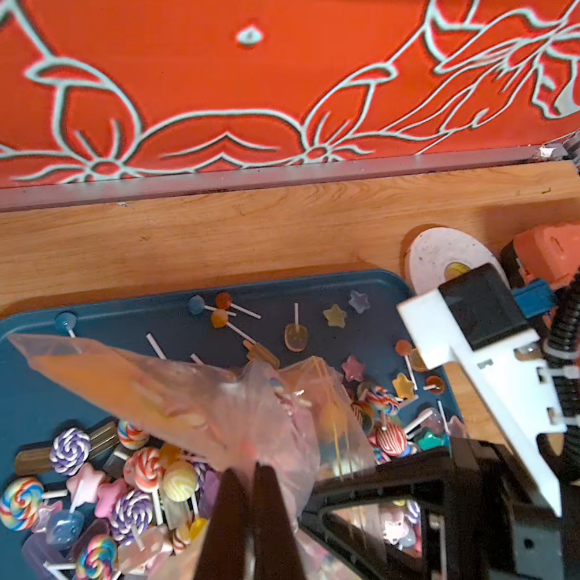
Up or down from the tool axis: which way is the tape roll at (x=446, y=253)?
Down.
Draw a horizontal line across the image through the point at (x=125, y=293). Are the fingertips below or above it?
Below.
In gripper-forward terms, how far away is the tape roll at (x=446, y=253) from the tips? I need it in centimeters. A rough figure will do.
Roughly 32cm.
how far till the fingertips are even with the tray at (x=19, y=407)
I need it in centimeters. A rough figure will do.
Roughly 14cm.
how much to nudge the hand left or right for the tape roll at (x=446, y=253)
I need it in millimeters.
Right by 219mm.
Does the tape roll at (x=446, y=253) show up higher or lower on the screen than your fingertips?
Higher.
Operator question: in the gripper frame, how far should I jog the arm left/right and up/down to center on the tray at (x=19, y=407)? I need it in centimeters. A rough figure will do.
Left by 16cm, down by 12cm.
